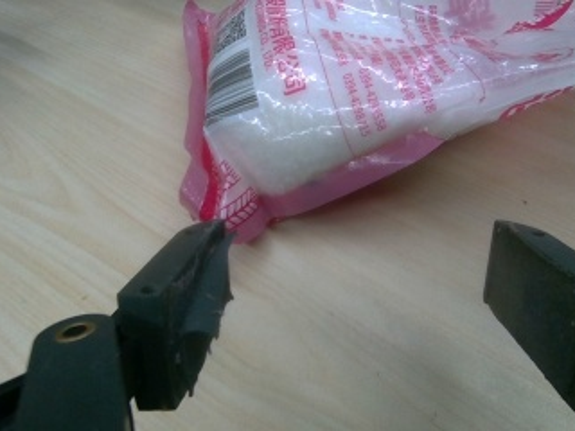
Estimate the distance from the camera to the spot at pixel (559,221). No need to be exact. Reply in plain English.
It's roughly 14 cm from the lens.
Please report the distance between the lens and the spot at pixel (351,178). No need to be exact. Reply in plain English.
Roughly 13 cm from the viewpoint.
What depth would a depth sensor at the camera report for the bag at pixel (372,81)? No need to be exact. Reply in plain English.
I'd estimate 12 cm.
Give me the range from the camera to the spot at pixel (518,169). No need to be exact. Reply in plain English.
Around 16 cm.
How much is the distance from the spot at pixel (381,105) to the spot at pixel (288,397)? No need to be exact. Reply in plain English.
About 10 cm, straight-line.
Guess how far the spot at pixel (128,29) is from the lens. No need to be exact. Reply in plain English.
That's 25 cm.
